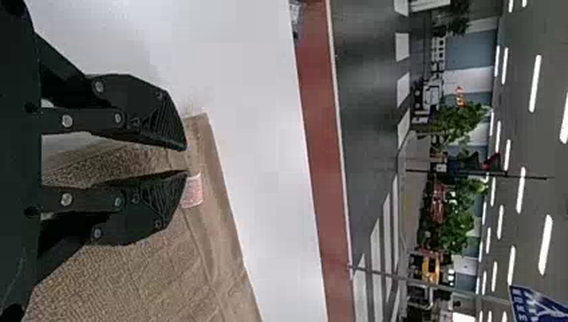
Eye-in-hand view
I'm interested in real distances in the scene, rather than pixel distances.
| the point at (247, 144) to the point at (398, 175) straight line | 6.43 m |
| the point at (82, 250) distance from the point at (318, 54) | 2.60 m |
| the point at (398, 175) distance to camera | 6.24 m |
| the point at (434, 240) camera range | 9.41 m |
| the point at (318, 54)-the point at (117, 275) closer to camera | the point at (117, 275) |
